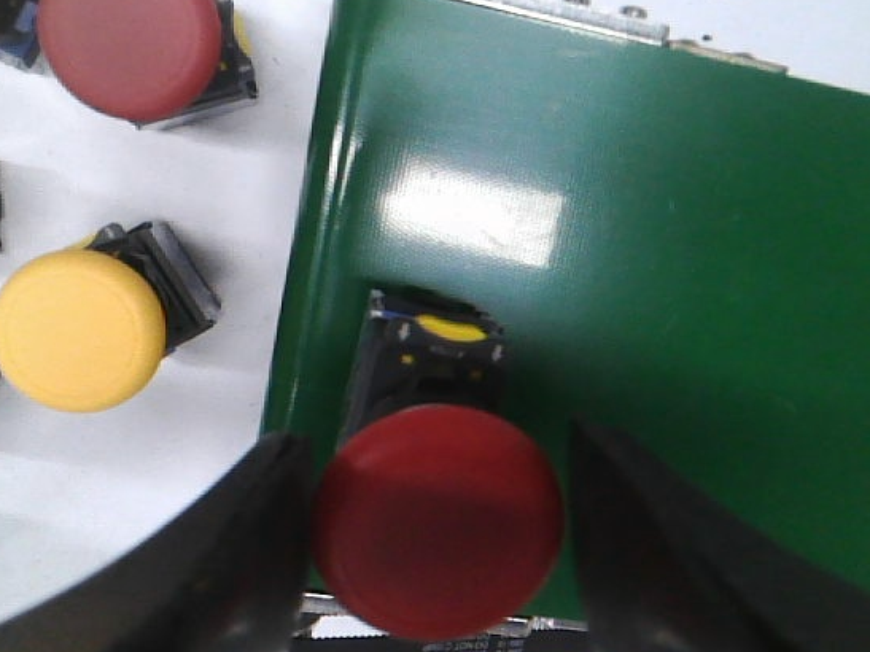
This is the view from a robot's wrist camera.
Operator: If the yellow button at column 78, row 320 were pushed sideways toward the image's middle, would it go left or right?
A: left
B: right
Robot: B
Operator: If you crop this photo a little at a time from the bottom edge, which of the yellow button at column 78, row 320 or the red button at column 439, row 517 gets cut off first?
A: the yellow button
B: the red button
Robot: B
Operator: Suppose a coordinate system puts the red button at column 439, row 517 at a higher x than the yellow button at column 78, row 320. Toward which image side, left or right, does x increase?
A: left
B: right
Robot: B
